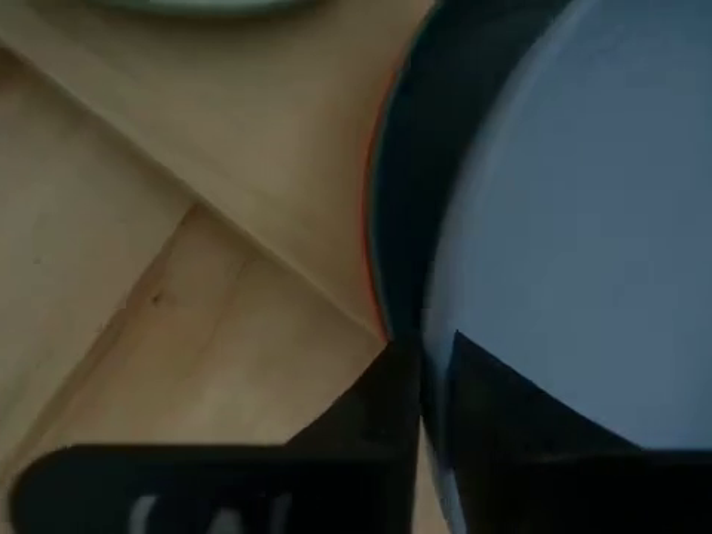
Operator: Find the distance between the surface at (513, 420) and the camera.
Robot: 6.4 centimeters
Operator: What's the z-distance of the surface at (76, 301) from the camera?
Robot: 18.0 centimeters
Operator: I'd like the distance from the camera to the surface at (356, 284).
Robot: 17.7 centimeters
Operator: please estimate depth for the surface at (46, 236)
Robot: 17.7 centimeters
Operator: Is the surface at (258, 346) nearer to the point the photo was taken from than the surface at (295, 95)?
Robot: no
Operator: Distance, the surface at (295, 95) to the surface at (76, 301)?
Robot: 10.8 centimeters
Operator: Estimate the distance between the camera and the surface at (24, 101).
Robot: 17.5 centimeters
